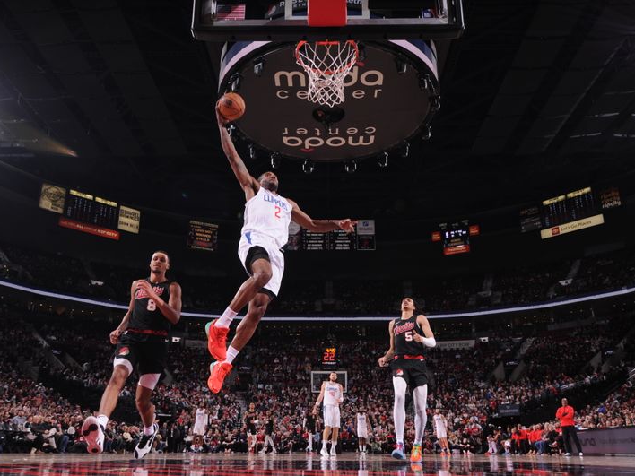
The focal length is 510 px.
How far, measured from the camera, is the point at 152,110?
19891 mm

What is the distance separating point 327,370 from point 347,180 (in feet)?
35.5

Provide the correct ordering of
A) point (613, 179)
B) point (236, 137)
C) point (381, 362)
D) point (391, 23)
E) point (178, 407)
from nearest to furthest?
point (391, 23)
point (381, 362)
point (236, 137)
point (178, 407)
point (613, 179)

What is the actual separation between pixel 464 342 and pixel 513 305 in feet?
12.7

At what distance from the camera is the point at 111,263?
3209 cm

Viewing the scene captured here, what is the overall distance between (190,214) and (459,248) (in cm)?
1703

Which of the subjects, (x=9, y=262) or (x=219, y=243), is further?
(x=219, y=243)

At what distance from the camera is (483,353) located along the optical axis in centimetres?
2981

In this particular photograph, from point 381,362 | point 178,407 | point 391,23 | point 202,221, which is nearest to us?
point 391,23

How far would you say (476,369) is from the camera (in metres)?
28.3

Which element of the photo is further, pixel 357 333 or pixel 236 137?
pixel 357 333

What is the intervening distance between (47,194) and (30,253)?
4.72 metres

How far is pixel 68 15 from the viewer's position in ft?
48.9

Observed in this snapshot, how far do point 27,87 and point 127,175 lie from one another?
10.1m

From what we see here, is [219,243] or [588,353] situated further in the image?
[219,243]

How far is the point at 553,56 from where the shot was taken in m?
16.5

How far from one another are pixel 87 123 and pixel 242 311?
570 inches

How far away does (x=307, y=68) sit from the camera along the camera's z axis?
9.40 metres

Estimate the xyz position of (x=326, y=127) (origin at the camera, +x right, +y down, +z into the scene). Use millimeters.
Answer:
(209, -2741, 12792)

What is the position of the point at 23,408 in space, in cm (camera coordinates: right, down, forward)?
(-926, 537, 1611)

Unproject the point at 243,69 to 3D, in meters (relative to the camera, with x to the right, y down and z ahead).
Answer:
(-1.53, -3.49, 10.62)

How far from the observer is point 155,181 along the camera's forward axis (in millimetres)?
29652

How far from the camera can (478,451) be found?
2016cm
